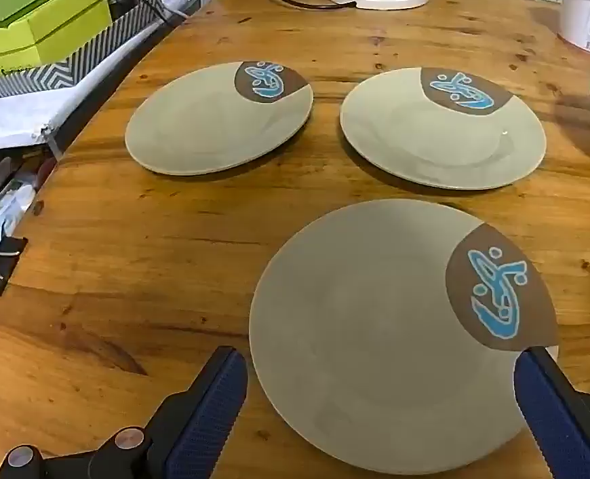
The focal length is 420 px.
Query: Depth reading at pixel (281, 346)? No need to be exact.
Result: 191 millimetres.
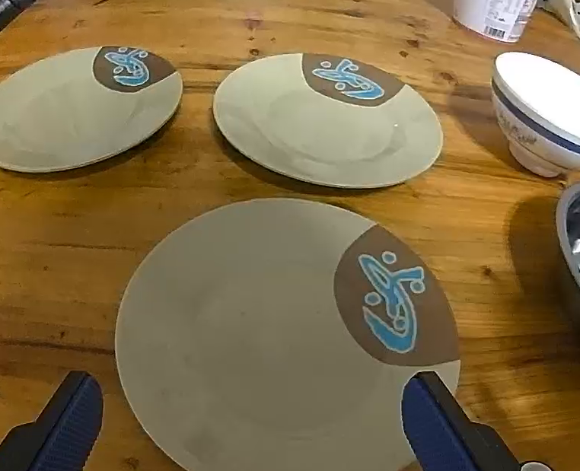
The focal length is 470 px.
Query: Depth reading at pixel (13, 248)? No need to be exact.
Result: 222 millimetres.
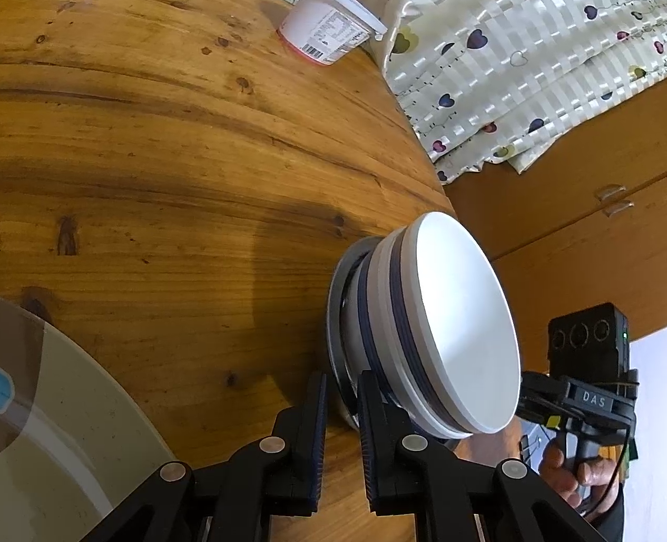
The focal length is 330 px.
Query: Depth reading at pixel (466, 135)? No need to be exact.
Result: 877 millimetres.
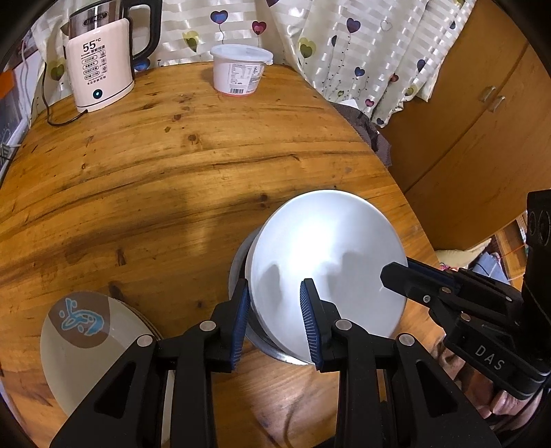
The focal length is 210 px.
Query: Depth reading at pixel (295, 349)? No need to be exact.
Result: 111 millimetres.
